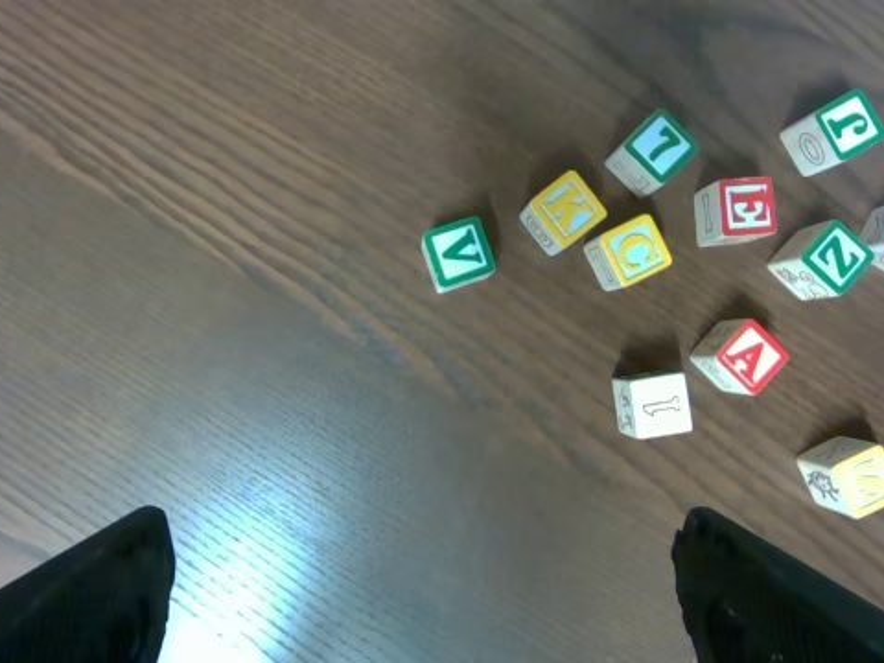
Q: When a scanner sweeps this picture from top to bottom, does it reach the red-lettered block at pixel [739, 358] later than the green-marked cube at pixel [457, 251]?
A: yes
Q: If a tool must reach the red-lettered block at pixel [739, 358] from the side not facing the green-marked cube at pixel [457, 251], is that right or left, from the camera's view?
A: right
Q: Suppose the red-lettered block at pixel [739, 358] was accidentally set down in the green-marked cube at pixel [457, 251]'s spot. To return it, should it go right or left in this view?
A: right
